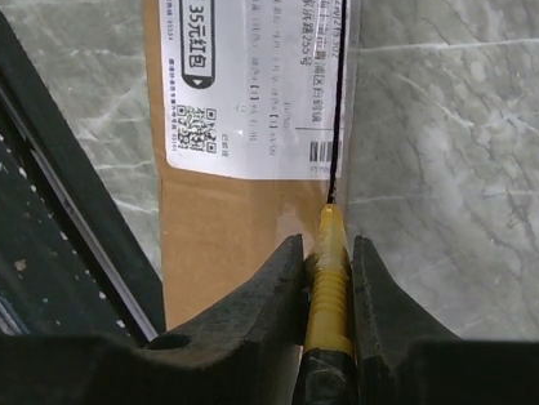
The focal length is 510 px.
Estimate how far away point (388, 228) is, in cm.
27.2
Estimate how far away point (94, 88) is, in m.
0.261
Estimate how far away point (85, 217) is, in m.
0.291
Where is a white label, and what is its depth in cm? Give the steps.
Pixel: (252, 18)
Opposite edges: (162, 61), (336, 68)
Span in pixels = sqrt((336 - 162)**2 + (68 - 61)**2) = 174 px
Physical span ~ 6.0 cm
Distance = focal length * physical span / span in pixels = 510 * 6.0 / 174 = 17.6 cm
